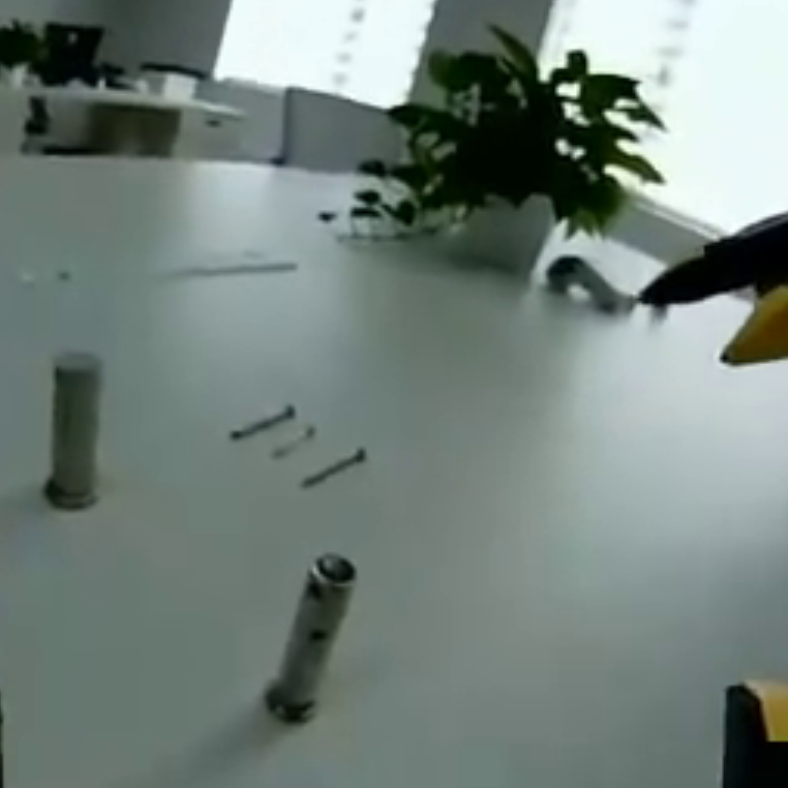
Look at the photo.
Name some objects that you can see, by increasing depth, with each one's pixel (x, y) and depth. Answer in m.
1. metal cylinder: [327, 594], 0.175 m
2. metal cylinder: [76, 380], 0.237 m
3. green potted plant: [510, 153], 0.885 m

